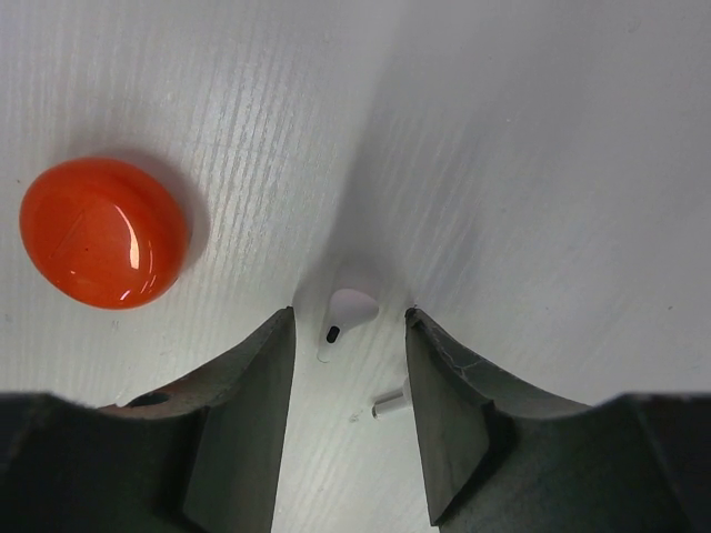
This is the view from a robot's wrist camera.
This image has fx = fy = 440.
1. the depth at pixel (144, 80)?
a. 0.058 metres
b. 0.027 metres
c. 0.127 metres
c.
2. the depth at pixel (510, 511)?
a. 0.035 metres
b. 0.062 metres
b.
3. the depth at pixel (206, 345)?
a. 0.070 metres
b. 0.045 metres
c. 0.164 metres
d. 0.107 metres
c.
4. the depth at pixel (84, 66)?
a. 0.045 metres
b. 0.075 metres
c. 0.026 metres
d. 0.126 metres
d.
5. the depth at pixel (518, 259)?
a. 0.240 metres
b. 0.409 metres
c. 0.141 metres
c.
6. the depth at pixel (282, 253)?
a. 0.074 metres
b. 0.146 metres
b.
